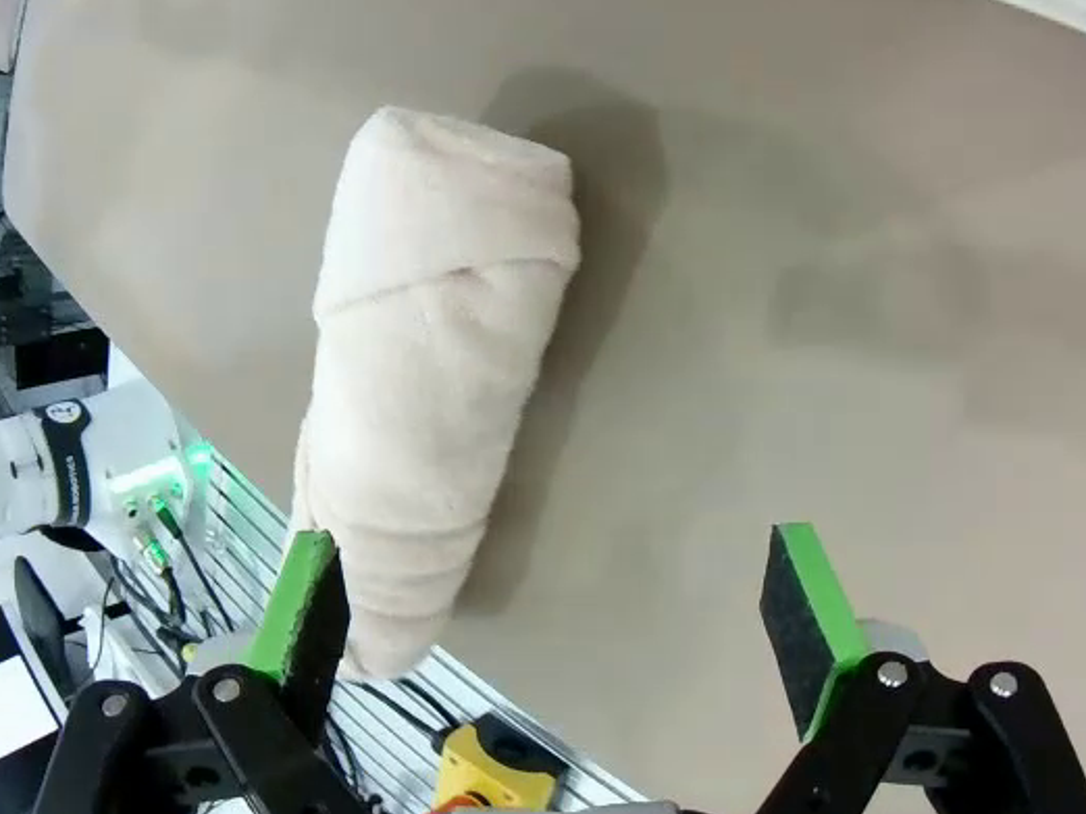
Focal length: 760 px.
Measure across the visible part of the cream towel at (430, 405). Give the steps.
Actual span ≈ 7.0 cm
Endpoints: (313, 374), (516, 429)
Apparent span = √((516 - 313)² + (429 - 374)²) = 210 px
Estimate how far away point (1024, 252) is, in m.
0.182
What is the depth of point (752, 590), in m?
0.242
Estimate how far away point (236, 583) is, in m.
0.694
